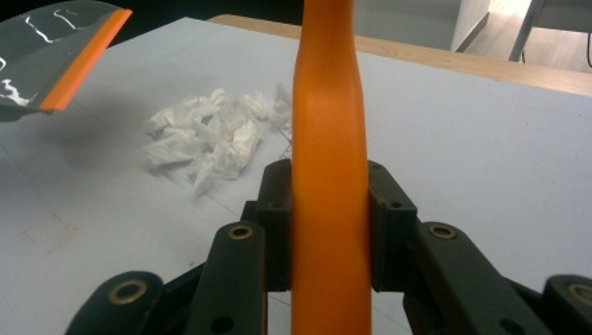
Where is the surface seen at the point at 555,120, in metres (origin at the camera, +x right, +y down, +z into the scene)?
(0.240, -0.043, 0.278)

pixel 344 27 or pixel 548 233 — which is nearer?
pixel 344 27

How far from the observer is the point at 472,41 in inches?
74.52

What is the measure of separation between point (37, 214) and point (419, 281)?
311 mm

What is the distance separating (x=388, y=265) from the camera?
78 millimetres

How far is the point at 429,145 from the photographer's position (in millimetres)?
271

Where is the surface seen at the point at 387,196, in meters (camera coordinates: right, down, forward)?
(0.025, 0.008, 0.081)

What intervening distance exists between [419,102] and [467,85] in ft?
0.214

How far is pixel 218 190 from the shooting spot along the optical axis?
0.256 meters

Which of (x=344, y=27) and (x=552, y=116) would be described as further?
(x=552, y=116)

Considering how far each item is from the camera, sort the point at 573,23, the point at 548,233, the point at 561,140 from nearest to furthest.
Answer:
1. the point at 548,233
2. the point at 561,140
3. the point at 573,23

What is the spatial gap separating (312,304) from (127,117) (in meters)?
0.357

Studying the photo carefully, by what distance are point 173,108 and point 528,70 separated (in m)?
0.432

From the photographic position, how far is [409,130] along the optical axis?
0.289 metres

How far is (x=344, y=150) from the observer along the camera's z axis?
0.086m

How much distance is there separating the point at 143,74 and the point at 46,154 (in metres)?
0.178

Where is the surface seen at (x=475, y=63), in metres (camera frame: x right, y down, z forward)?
(0.247, -0.142, 0.414)

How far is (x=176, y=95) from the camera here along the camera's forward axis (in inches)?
15.20

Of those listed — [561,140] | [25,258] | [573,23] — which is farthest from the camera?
[573,23]

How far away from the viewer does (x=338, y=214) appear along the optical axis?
0.083 meters

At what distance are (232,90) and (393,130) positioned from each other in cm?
20.5

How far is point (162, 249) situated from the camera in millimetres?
219

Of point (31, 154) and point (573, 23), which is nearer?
point (31, 154)
